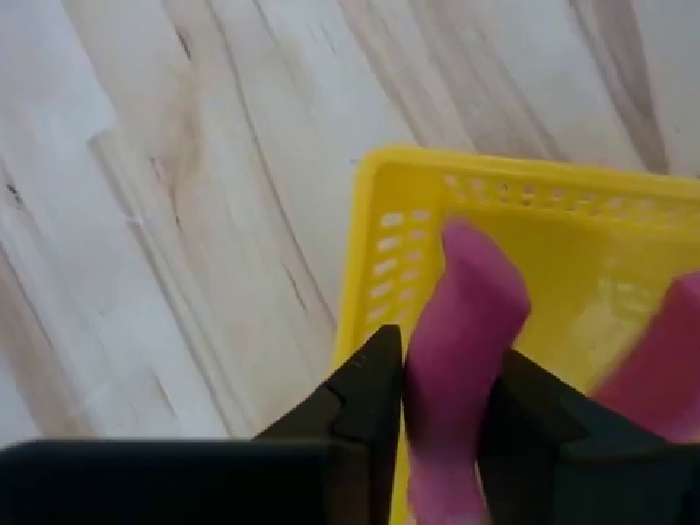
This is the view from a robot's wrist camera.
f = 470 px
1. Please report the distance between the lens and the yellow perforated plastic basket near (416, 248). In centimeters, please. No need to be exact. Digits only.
16
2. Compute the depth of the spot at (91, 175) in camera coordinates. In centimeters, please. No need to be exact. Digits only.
22
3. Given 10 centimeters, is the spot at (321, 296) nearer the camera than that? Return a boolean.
False
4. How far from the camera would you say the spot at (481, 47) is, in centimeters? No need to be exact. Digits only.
16
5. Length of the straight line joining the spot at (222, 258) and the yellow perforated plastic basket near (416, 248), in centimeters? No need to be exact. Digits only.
9
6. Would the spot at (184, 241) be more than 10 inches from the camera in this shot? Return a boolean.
False
